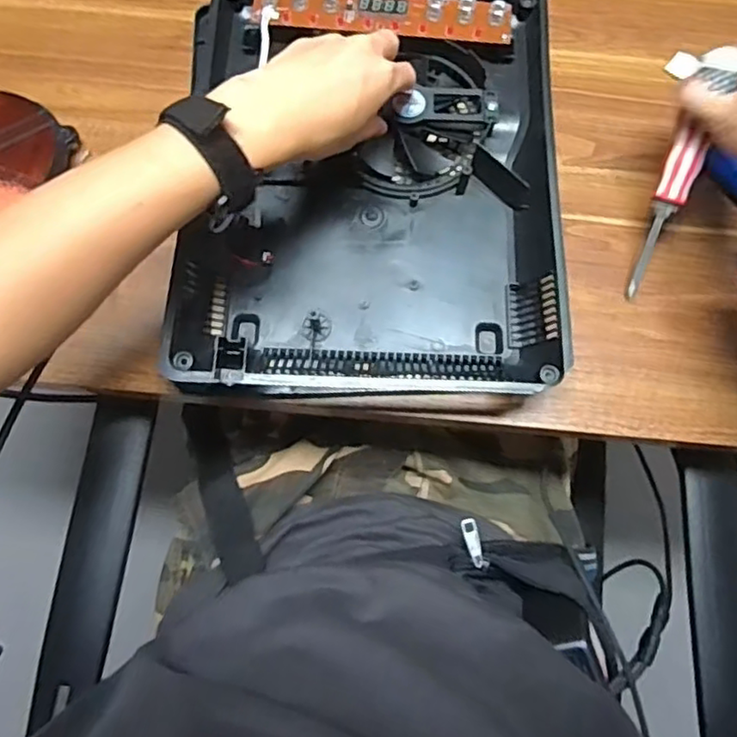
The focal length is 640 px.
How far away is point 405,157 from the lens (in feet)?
1.611

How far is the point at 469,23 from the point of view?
48.5 cm

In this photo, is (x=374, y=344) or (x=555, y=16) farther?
(x=555, y=16)

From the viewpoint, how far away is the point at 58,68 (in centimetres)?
53.7

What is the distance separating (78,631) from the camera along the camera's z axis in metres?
0.530

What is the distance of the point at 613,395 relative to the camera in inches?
18.90

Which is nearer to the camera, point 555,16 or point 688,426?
point 688,426

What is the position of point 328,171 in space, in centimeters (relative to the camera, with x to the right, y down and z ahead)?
(-3.1, -15.7, 49.1)

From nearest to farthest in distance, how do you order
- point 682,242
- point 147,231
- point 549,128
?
point 147,231, point 549,128, point 682,242

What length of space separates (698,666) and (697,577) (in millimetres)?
66

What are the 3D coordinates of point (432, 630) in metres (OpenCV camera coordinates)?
(0.043, 0.171, 0.448)

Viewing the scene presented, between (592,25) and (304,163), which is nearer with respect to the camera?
(304,163)

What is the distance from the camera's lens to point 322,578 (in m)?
0.487

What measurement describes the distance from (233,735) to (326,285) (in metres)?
0.284

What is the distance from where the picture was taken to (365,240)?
19.10 inches

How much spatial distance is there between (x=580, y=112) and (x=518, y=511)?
365mm

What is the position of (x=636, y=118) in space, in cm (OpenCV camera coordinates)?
(23.5, -22.0, 53.6)

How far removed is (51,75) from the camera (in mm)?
534

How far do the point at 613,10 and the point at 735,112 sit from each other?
8.91 inches

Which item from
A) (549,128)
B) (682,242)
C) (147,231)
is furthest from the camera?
(682,242)

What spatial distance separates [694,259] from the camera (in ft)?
1.667

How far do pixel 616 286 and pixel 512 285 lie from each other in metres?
0.090

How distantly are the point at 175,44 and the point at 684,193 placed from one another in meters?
0.439
